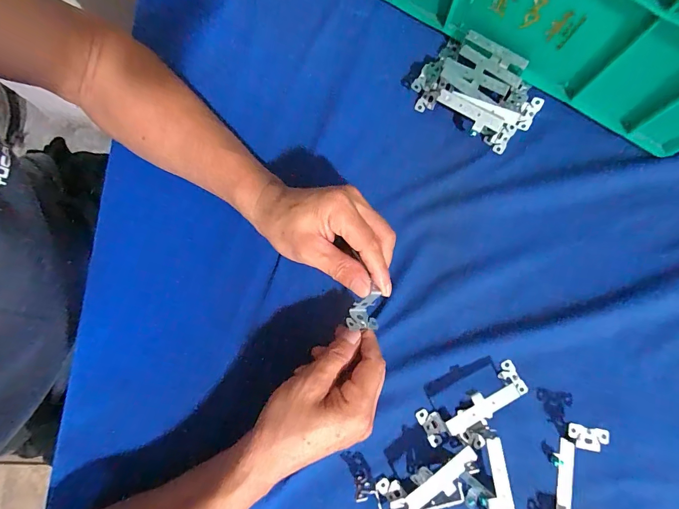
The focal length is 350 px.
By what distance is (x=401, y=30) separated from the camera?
0.40 metres

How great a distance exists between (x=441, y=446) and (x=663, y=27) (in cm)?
39.5

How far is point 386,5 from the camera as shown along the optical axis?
0.40m

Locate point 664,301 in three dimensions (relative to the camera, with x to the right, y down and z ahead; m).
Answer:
(0.312, 0.045, 0.337)

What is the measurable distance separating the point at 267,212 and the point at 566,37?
32.1 centimetres

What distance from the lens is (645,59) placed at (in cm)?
30.6

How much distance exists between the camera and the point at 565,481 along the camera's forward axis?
0.32 meters

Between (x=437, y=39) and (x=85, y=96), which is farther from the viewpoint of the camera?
(x=437, y=39)

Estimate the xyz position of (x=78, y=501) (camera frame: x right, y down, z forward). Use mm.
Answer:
(-225, 213, 303)

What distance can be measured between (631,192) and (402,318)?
0.882 ft

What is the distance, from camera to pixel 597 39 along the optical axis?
318 millimetres

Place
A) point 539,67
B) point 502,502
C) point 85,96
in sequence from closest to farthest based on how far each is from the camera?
point 502,502 → point 85,96 → point 539,67

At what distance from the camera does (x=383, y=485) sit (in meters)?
0.32

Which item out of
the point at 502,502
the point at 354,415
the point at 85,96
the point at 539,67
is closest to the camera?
the point at 354,415

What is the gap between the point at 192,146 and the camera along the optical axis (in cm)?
31.5

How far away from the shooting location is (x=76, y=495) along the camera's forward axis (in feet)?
1.00

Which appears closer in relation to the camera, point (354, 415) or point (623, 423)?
point (354, 415)

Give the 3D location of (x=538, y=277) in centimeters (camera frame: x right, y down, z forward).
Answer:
(19.5, 2.2, 34.3)

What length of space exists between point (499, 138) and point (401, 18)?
17.8cm

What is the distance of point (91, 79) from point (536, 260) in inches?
17.46

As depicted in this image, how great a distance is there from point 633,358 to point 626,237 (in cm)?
11.6

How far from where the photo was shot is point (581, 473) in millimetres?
320

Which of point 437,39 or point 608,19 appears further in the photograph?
point 437,39
